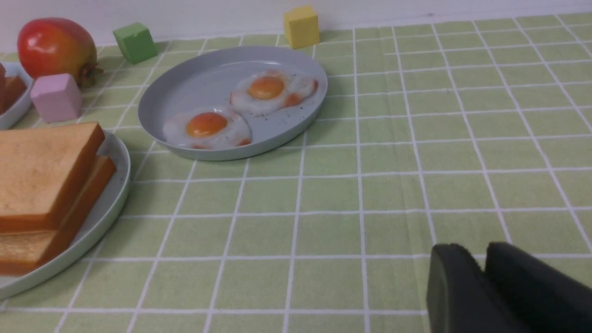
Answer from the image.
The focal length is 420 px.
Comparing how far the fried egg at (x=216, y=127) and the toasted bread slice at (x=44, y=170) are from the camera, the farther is the fried egg.
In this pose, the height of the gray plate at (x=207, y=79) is 2 centimeters.
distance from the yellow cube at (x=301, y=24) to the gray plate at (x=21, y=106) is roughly 31 centimeters
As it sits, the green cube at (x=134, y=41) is 3 centimeters tall.
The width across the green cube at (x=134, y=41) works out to 4 centimeters.
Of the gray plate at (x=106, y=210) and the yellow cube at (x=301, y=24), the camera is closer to the gray plate.
